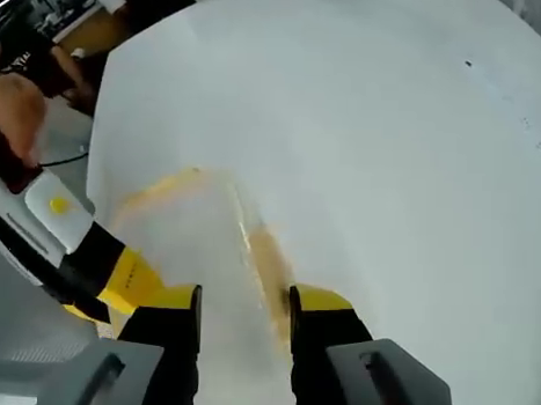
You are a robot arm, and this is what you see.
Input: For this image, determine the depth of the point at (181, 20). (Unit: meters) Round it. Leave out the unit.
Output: 0.41
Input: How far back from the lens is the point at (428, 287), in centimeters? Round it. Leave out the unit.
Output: 16
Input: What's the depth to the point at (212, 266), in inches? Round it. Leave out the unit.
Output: 8
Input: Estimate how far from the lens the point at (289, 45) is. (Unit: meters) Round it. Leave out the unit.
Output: 0.29
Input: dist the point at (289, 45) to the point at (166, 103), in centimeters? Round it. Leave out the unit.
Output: 19
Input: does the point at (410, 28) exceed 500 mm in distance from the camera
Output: No
